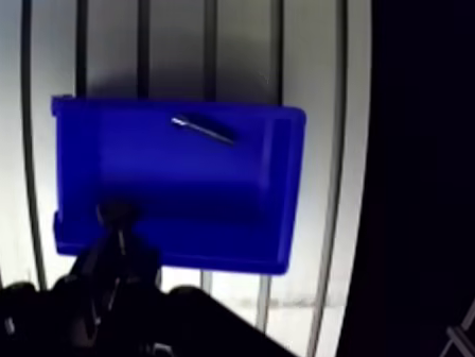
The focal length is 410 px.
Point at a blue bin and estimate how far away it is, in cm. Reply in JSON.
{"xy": [212, 189], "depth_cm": 31.2}
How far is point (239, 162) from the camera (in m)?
0.305
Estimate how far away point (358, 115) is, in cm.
29.1
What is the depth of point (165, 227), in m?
0.295
